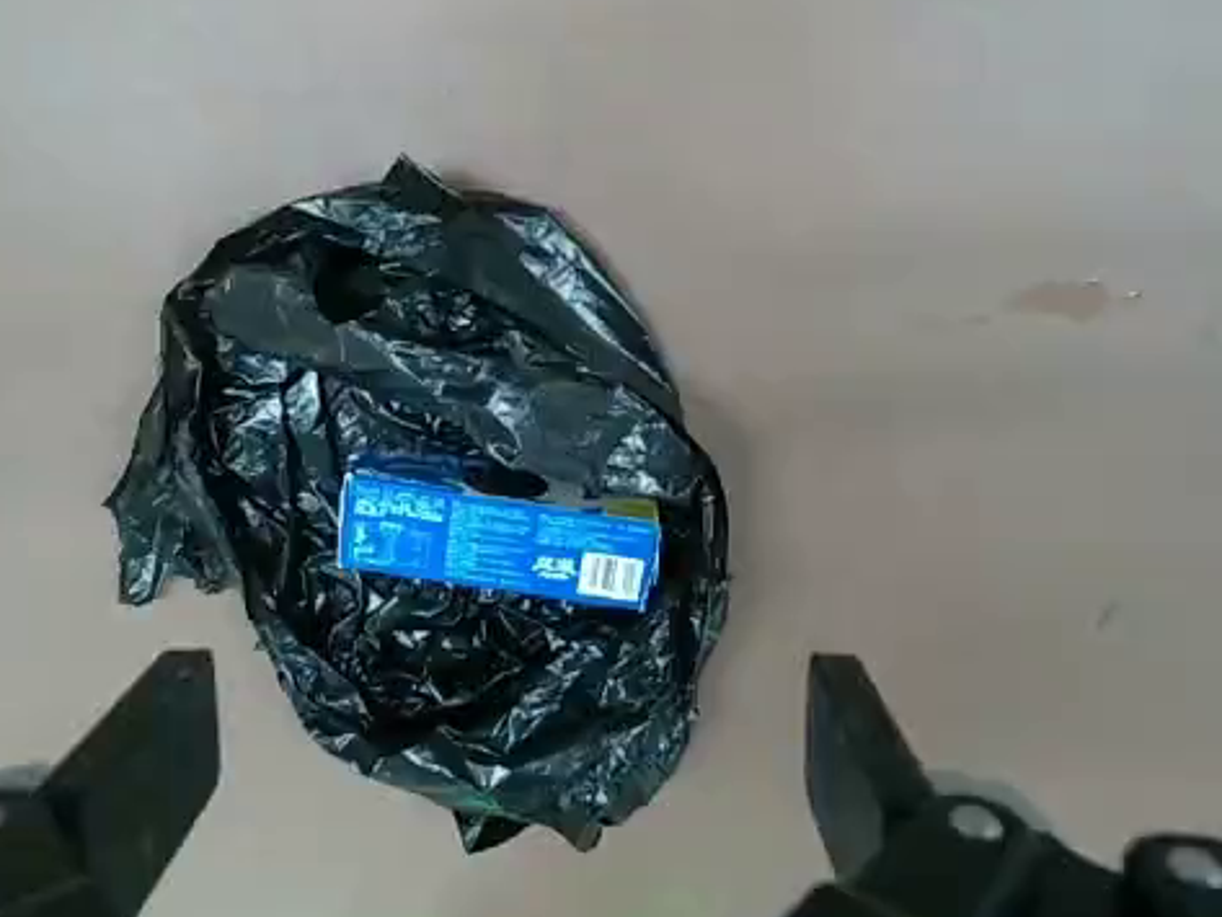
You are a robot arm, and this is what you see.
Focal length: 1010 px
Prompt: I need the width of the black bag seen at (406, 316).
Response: 369mm

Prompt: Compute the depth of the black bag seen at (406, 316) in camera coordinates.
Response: 507mm

